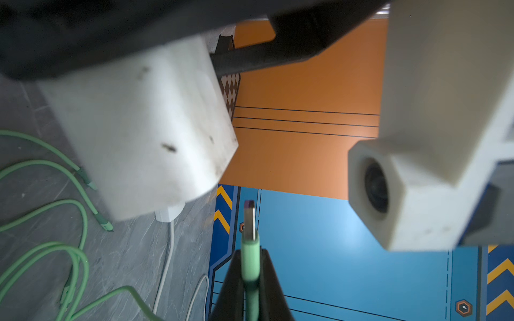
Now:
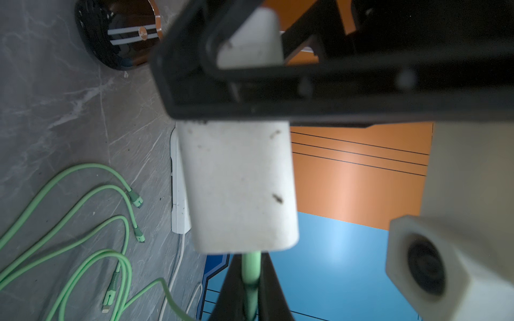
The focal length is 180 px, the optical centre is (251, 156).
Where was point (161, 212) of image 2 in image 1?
hidden
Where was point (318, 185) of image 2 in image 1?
[323, 165]
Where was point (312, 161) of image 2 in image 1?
[316, 139]
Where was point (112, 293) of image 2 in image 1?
[71, 289]
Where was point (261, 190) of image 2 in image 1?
moved
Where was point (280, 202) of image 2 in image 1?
moved
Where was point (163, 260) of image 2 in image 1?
[149, 251]
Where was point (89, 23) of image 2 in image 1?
moved
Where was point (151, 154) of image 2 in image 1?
hidden
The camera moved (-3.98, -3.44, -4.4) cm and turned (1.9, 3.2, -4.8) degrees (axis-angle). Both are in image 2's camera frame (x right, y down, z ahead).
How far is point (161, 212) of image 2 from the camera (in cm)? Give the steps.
Same point in image 1: hidden, so can't triangulate
Depth ≈ 30.2 cm
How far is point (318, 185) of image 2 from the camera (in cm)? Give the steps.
Same point in image 1: (323, 165)
Lens distortion: small
Without the rotation = (323, 165) rotated by (-1.9, -3.2, 4.8) degrees = (311, 176)
Disparity in y = 176 - 185 = -9 px, too small to triangulate
Depth ≈ 67.2 cm
